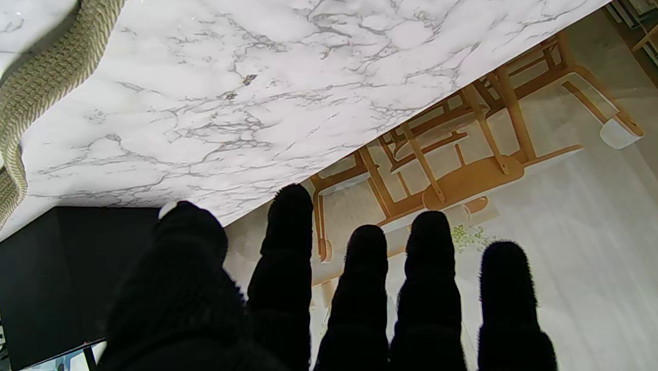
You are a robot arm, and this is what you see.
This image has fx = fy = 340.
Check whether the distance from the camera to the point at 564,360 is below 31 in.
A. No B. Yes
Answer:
B. Yes
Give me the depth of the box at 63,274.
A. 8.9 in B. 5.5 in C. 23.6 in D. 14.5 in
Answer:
D. 14.5 in
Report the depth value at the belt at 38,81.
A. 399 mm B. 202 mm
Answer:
B. 202 mm
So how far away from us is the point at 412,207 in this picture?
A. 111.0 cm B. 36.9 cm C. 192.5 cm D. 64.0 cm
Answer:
D. 64.0 cm
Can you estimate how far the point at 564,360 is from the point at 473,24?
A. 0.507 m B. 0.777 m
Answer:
A. 0.507 m
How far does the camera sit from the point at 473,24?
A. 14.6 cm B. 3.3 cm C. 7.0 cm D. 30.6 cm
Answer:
D. 30.6 cm
